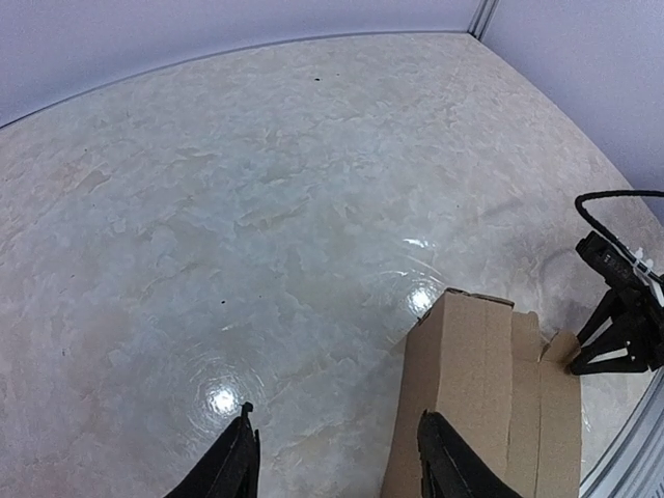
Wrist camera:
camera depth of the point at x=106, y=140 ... 37.0 centimetres.
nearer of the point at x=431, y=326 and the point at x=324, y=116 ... The point at x=431, y=326.
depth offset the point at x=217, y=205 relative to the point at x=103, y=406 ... 11.5 centimetres.
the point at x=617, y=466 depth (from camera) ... 24.8 centimetres.
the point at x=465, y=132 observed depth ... 47.2 centimetres.
